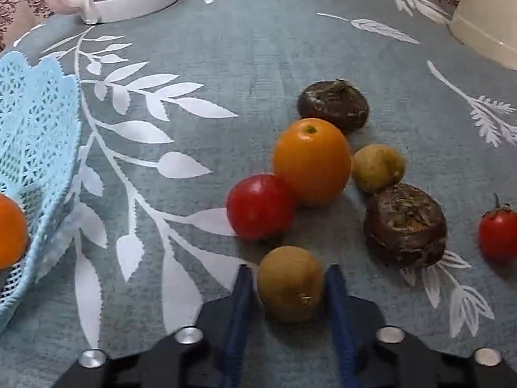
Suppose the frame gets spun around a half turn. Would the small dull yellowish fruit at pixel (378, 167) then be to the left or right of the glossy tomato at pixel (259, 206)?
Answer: Left
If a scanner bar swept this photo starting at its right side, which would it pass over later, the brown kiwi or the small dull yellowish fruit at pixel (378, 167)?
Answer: The brown kiwi
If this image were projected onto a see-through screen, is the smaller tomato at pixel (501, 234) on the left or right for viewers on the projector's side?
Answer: Right
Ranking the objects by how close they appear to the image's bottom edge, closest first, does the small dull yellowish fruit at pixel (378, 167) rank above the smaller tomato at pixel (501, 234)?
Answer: No
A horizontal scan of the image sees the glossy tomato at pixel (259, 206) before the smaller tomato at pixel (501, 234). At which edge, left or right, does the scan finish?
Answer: Right
